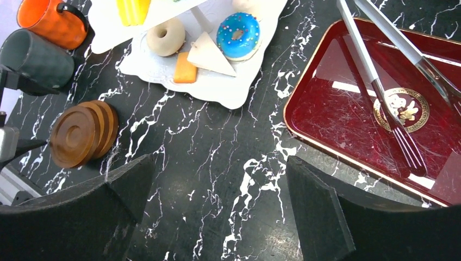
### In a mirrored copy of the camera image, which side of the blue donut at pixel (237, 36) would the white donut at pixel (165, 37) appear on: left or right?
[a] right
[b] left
a

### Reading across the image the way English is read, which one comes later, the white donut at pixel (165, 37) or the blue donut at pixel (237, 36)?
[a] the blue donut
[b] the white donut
a

